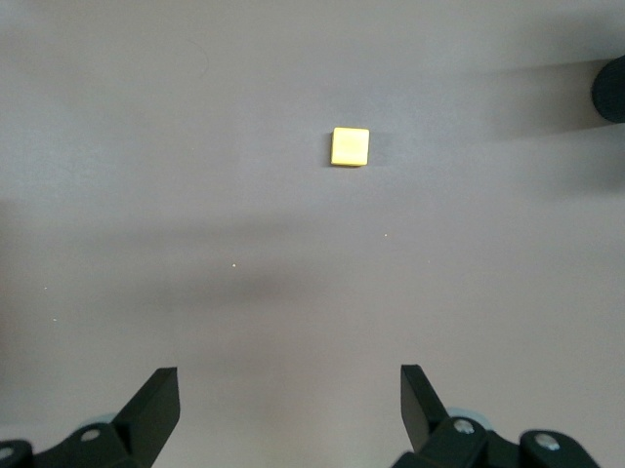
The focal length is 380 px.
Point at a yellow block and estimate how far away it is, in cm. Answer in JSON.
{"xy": [350, 141], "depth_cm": 52.7}
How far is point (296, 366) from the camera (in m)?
0.632
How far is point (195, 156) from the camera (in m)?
0.579
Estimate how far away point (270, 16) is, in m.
0.546
